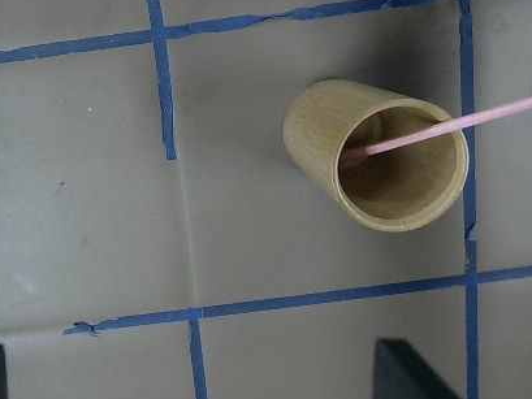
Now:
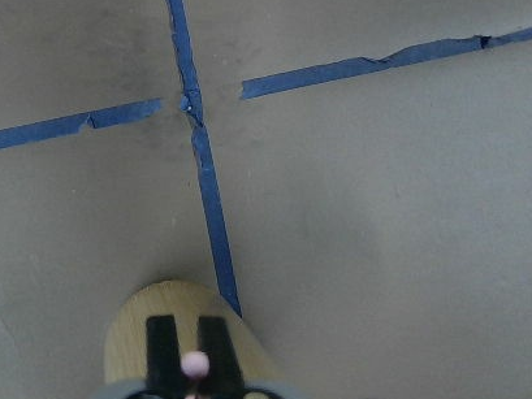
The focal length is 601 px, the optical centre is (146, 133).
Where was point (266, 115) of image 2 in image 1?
[516, 6]
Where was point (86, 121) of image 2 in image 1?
[387, 2]
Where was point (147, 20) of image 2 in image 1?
out of view
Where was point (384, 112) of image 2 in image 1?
out of view
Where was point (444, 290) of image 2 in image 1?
out of view
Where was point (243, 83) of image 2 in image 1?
out of view
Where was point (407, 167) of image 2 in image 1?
out of view
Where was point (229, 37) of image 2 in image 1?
out of view
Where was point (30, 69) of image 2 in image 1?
out of view
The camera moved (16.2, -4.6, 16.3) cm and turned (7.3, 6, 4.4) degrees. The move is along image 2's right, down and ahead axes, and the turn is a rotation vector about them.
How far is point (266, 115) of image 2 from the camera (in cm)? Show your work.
In image 1: (516, 6)
Lens distortion: small
Without the rotation = (516, 6) rotated by (-7.3, -6, -4.4) degrees = (421, 66)
Disparity in x = 421 − 266 = 155 px
Pixels from centre = 421 − 146 = 275 px
Depth = (focal length × move right − pixels from centre × move ahead) / disparity = (601 × 16.2 − 275 × 16.3) / 155 = (9736.2 − 4482.5) / 155 = 5253.7 / 155 = 33.9 cm
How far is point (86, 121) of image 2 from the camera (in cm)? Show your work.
In image 1: (387, 2)
Lens distortion: small
Without the rotation = (387, 2) rotated by (-7.3, -6, -4.4) degrees = (305, 69)
Disparity in x = 305 − 86 = 219 px
Pixels from centre = 305 − 146 = 159 px
Depth = (focal length × move right − pixels from centre × move ahead) / disparity = (601 × 16.2 − 159 × 16.3) / 219 = (9736.2 − 2591.7) / 219 = 7144.5 / 219 = 32.6 cm
